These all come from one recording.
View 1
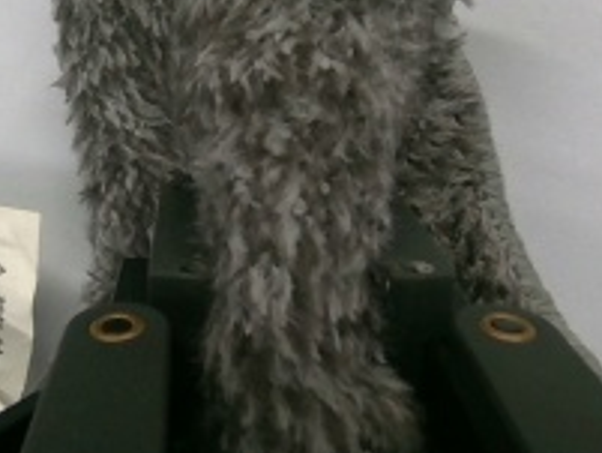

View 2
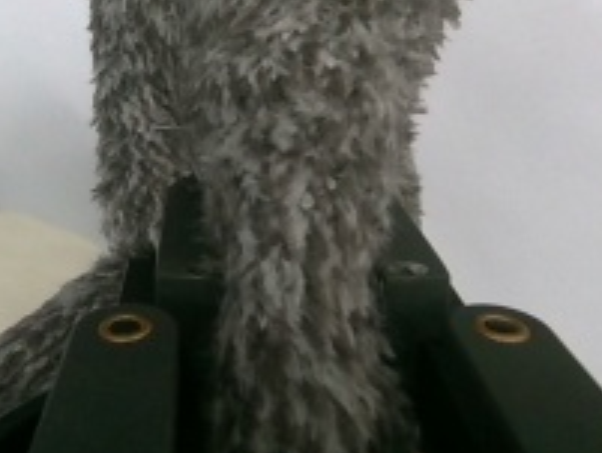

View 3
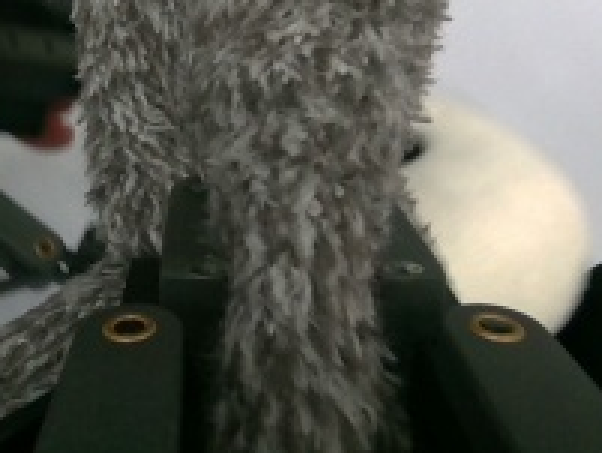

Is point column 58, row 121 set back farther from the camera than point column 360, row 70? Yes
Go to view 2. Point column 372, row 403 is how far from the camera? Roughly 3.0 inches
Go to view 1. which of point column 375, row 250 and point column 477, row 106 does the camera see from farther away Point column 477, row 106
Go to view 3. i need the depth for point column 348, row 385 Roughly 2.9 inches
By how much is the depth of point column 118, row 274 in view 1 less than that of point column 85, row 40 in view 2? 6.5 inches
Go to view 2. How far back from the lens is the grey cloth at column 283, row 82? Roughly 3.2 inches
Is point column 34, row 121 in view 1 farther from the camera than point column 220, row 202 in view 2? Yes
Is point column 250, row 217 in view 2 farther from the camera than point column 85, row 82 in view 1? No
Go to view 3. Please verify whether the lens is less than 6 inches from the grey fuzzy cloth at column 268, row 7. Yes
